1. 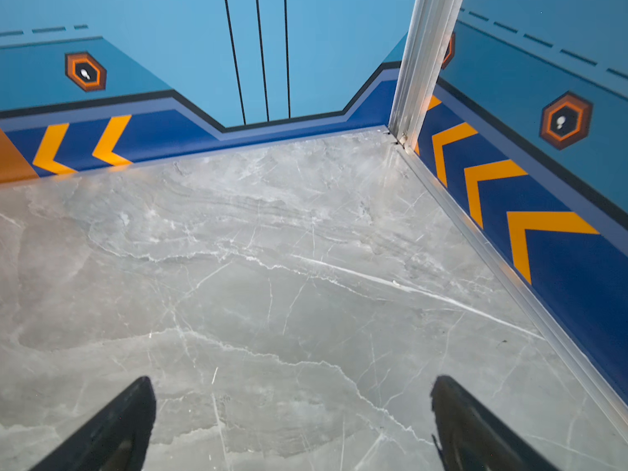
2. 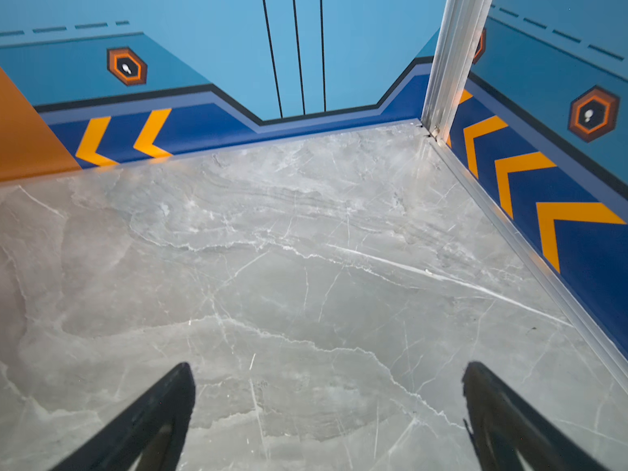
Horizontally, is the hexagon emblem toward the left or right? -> right
